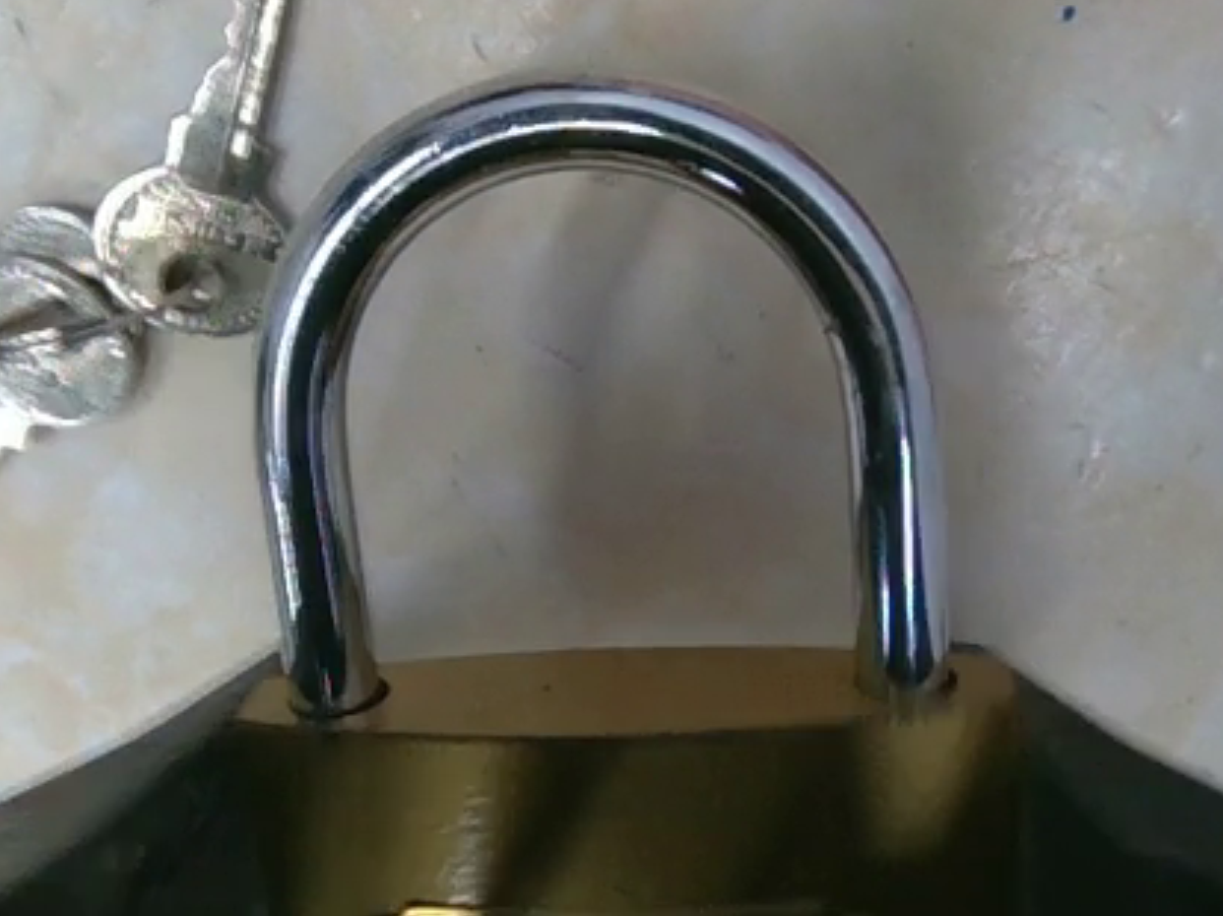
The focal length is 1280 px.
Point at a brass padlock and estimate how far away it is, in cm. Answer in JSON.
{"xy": [645, 861], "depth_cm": 9.9}
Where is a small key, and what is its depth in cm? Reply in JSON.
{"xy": [184, 226], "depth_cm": 13.3}
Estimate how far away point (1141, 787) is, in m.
0.10
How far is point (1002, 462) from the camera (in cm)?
14.1
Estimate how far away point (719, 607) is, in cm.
14.8
